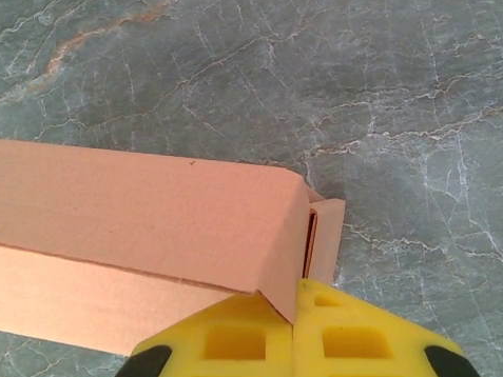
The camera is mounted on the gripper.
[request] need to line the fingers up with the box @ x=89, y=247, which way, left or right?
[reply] left
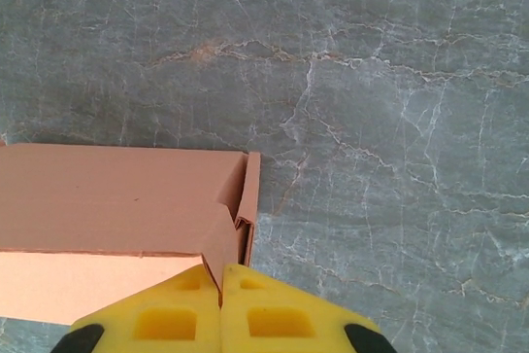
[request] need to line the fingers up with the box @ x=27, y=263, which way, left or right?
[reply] left
